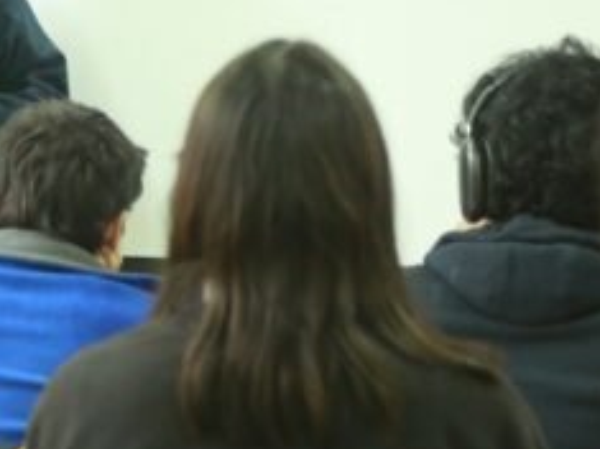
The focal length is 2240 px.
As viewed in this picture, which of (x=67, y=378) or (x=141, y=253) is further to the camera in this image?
(x=141, y=253)

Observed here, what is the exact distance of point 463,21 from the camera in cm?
475

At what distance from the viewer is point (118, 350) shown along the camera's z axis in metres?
2.34

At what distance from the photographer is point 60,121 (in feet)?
11.7

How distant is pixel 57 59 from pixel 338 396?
8.63 ft

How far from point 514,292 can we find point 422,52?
6.15ft

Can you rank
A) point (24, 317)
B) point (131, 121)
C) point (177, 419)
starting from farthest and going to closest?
1. point (131, 121)
2. point (24, 317)
3. point (177, 419)

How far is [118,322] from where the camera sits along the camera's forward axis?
3294mm

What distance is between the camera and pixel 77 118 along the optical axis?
358 cm

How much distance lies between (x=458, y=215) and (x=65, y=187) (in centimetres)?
148

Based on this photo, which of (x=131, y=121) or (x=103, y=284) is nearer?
(x=103, y=284)

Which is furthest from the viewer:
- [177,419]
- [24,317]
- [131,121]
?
[131,121]

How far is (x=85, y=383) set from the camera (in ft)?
7.68

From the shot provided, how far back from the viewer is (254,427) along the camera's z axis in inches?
88.0

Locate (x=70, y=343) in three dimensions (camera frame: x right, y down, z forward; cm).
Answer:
(-33, 17, 326)

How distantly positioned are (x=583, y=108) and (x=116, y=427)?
1.10 meters

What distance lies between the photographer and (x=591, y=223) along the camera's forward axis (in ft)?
10.3

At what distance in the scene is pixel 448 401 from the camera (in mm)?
2284

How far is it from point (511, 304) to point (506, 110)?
33cm

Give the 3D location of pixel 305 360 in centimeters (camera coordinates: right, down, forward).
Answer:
(0, 14, 223)

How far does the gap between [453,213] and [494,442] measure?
2.49 meters

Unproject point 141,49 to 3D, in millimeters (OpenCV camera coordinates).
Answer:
(-343, -381, 4872)

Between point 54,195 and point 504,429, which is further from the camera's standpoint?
point 54,195
